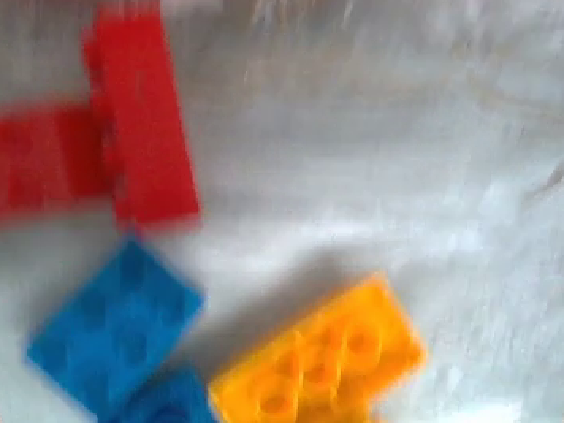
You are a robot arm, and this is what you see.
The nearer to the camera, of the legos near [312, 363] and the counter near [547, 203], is the legos.
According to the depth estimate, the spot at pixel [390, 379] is 19.6cm from the camera.
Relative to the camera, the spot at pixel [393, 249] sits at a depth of 22.0cm.
